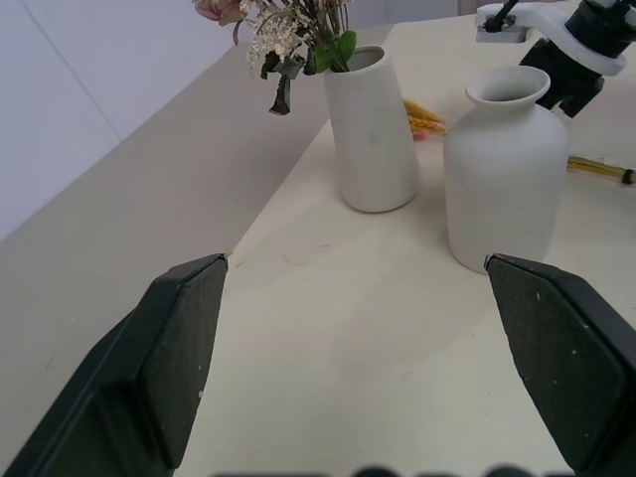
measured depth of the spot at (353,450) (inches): 9.4
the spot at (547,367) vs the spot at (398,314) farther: spot at (398,314)
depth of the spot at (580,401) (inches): 2.6
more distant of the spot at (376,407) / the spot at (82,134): spot at (82,134)
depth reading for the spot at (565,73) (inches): 11.2
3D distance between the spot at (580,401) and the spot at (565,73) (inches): 11.8
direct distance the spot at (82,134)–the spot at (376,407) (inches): 25.0
